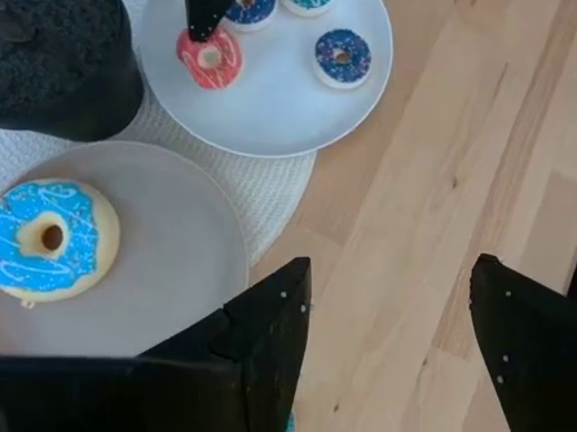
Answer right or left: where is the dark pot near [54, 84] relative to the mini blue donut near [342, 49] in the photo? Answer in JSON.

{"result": "left"}

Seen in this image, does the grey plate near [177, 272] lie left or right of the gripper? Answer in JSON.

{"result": "left"}

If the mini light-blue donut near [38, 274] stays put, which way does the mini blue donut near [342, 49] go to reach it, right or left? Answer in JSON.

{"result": "left"}

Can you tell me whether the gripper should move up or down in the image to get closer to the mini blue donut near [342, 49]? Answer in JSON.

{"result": "up"}

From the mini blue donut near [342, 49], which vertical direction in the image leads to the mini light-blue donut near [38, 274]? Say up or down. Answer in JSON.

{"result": "down"}

